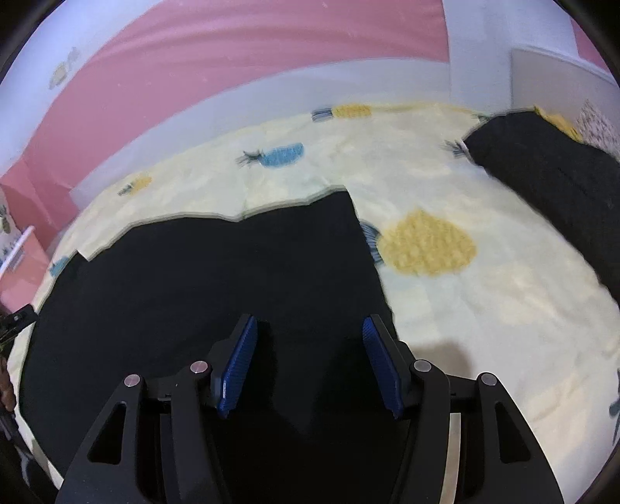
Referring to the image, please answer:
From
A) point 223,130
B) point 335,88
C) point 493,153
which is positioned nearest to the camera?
point 493,153

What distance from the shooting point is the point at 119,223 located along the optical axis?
0.478m

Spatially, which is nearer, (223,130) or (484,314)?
(484,314)

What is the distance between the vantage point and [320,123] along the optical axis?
0.558m

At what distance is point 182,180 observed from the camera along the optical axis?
20.70 inches

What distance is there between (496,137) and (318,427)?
466 millimetres

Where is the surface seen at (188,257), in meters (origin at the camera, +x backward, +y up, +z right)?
(-0.179, 0.001, -0.100)

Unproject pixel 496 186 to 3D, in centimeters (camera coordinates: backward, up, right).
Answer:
(-29.2, 12.0, 30.8)

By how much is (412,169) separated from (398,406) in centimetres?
38.9

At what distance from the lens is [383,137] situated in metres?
0.464

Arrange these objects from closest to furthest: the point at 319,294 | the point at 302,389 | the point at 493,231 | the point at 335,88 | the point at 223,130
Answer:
the point at 302,389 → the point at 319,294 → the point at 493,231 → the point at 335,88 → the point at 223,130

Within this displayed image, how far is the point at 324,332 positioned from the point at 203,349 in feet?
0.246

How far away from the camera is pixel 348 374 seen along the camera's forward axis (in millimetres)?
115

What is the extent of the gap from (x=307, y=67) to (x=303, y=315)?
67.6 cm

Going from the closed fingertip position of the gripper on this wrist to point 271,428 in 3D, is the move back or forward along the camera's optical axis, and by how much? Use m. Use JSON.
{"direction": "back", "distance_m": 0.031}

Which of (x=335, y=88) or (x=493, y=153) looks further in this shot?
(x=335, y=88)

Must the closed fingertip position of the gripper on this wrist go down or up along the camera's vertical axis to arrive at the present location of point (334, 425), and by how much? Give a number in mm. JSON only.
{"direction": "down", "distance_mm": 45}

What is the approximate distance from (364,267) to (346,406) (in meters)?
0.094

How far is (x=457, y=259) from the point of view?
0.710 ft

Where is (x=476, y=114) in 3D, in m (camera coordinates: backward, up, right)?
(-0.516, 0.462, 0.533)

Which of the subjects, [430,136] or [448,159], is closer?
[448,159]

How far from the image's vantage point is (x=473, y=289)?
0.615 feet

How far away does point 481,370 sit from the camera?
0.135 m

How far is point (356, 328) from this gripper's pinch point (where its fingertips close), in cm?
2.7

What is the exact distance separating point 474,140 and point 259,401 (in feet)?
1.595

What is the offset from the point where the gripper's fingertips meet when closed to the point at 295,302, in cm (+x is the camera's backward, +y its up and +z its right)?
(-2.0, 0.9, -1.0)

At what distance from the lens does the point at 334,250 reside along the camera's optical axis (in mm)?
176
